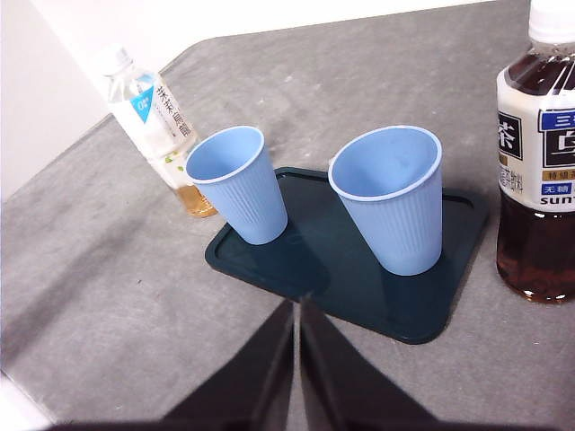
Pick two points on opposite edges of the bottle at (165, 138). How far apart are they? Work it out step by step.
Real span ≈ 20.9 cm
Endpoints: (106, 49), (215, 213)
Span in the image = √((215 - 106)² + (213 - 49)²) = 197 px
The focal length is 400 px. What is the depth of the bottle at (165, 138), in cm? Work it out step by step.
Distance from the camera = focal length × real span / span in the image = 400 × 20.9 / 197 = 42.4 cm
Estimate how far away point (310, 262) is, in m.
0.39
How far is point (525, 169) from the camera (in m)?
0.22
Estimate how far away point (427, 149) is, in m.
0.30
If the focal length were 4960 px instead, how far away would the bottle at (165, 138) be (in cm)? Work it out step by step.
Distance from the camera = focal length × real span / span in the image = 4960 × 20.9 / 197 = 526.2 cm
